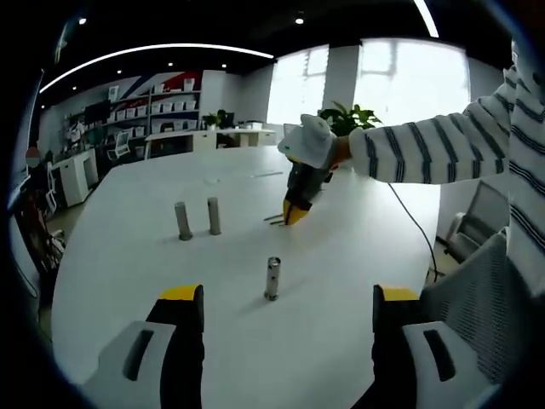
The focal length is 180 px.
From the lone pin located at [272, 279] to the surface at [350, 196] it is 0.436m.
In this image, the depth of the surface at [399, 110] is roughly 1.843m.
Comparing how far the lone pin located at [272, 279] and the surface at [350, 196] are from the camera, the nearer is the lone pin located at [272, 279].
